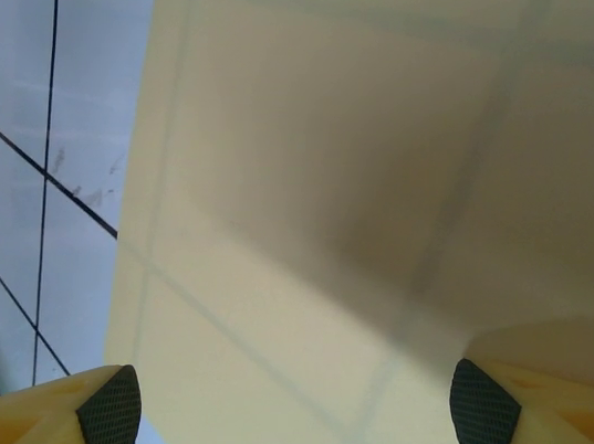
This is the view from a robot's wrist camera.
1. How far is the point at column 587, row 274 from where the picture was taken?
3.1 in
2. How far does the point at column 176, row 21 lie from the point of view of this shot?
5.6 in
3. What is the distance between the camera and the point at column 592, row 273?
3.0 in
4. Camera distance of the point at column 492, row 11?
3.3 in
5. Which one is closer to the lens, the point at column 45, row 217 or the point at column 284, row 118, in this image?
the point at column 284, row 118
6. Depth estimate for the point at column 198, row 302, please.
5.9 in
7. The point at column 592, row 273 from the point at column 492, row 11, distance?
2.0 in
